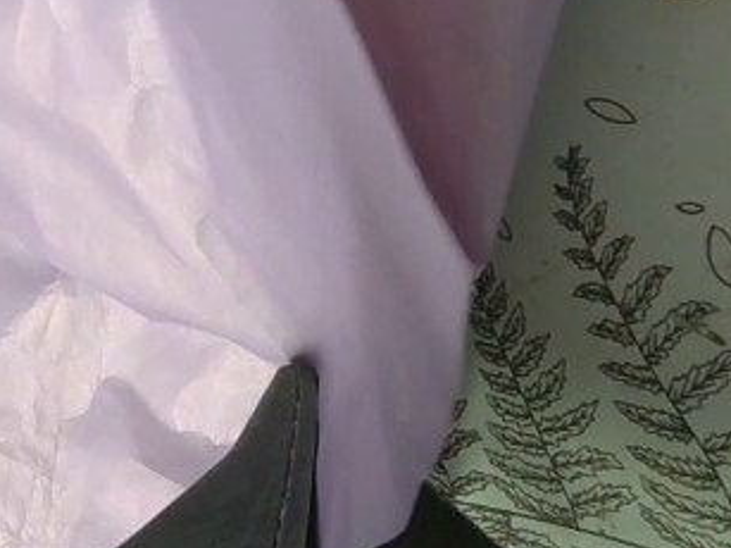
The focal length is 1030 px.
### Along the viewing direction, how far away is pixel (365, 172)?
Estimated at 13 centimeters.

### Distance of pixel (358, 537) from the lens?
9 centimeters from the camera.

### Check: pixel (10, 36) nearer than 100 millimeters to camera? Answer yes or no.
no

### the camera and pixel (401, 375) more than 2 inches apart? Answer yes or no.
yes

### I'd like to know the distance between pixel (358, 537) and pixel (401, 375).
Roughly 5 centimeters.

